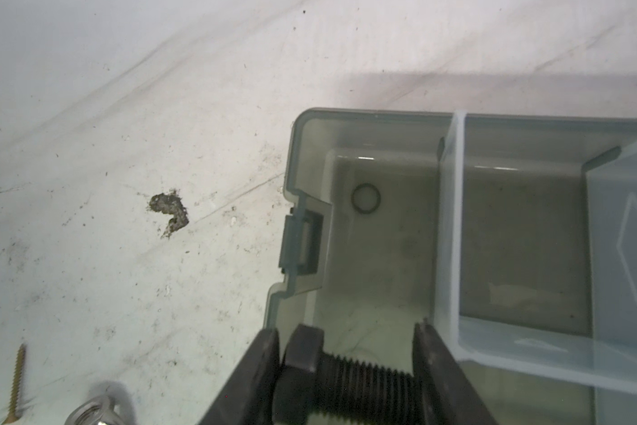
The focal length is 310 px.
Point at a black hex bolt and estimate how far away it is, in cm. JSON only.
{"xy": [331, 385], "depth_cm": 8.5}
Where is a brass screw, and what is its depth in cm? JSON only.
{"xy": [12, 418], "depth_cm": 17.8}
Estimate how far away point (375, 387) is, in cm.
8.3
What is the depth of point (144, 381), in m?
0.169
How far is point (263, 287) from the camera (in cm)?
16.7
